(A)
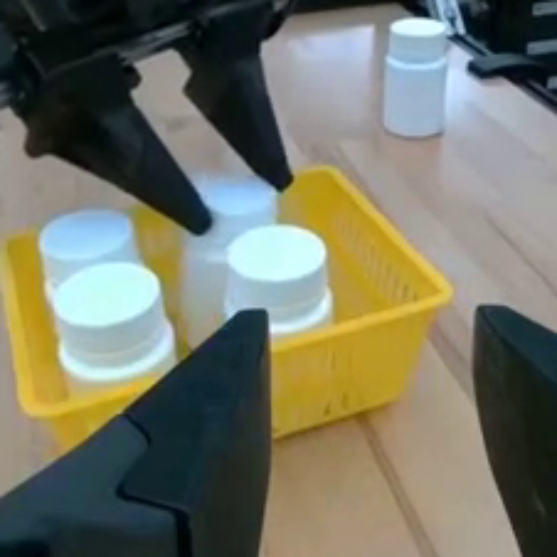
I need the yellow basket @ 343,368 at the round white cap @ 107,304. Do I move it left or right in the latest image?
Left.
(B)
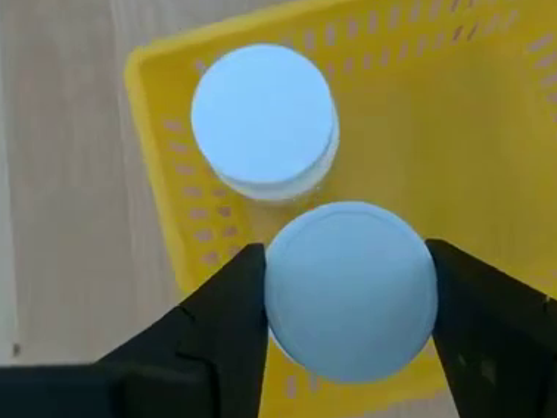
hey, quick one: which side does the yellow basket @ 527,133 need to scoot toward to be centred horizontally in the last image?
Left.
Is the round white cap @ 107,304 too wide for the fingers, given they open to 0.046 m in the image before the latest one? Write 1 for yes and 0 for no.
0
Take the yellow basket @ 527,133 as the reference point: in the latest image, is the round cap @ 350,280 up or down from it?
Down.
